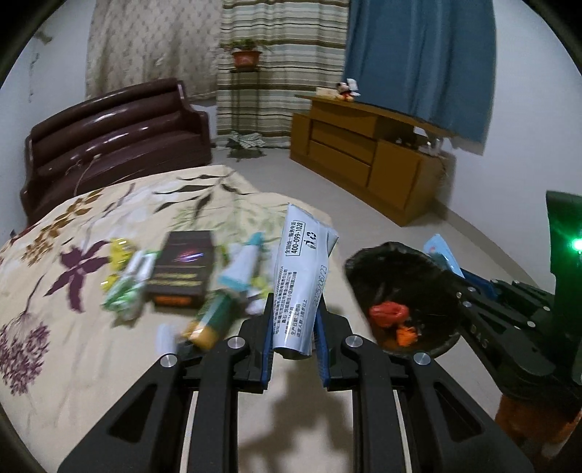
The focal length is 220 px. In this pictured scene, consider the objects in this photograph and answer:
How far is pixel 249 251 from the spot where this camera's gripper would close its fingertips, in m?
0.091

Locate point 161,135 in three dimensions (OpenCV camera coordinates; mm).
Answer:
(-1292, -1056, 1696)

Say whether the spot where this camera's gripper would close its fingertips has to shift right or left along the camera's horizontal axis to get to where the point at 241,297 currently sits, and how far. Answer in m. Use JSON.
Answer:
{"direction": "left", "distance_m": 0.042}

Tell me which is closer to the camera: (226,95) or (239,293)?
(239,293)

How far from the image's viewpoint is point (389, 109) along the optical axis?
1.502 metres

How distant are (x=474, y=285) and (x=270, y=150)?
2.532m

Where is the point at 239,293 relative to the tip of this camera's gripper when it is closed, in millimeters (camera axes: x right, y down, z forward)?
(-43, 4, 41)

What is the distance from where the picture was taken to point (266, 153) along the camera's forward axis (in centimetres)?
229.9

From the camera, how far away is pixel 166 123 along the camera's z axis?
5.703 ft

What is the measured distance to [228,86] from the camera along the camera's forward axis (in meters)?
1.915

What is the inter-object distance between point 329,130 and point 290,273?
5.725 ft

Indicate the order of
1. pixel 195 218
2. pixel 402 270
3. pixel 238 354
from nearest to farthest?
pixel 238 354
pixel 195 218
pixel 402 270

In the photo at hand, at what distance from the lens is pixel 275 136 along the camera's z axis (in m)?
2.282

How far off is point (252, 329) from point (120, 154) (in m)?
2.138

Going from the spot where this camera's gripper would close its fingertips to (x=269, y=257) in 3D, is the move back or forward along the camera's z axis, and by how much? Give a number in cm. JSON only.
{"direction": "forward", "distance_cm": 10.3}

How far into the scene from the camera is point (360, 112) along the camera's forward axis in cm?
124.1

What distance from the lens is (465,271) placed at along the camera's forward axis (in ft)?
0.531

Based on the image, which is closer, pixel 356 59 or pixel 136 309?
pixel 136 309

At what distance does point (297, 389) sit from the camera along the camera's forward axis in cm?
13.5

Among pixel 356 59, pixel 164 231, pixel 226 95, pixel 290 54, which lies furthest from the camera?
pixel 226 95

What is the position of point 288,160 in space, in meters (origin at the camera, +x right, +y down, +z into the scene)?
(-0.064, -0.843, 2.132)

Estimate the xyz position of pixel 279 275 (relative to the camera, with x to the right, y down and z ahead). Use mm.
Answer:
(-7, 15, 107)

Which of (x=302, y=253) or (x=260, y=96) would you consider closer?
(x=302, y=253)

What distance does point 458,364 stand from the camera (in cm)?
63.0

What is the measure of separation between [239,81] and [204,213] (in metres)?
2.222

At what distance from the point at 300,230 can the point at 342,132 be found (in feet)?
5.311

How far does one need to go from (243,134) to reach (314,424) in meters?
2.470
